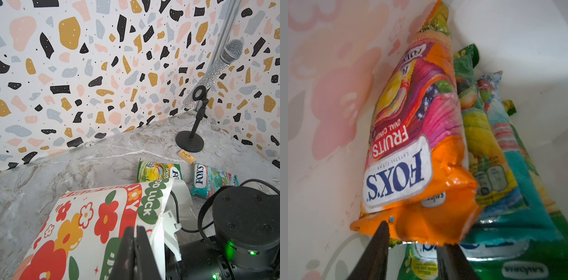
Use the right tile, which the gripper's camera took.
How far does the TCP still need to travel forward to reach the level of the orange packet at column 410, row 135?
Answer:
about 33 millimetres
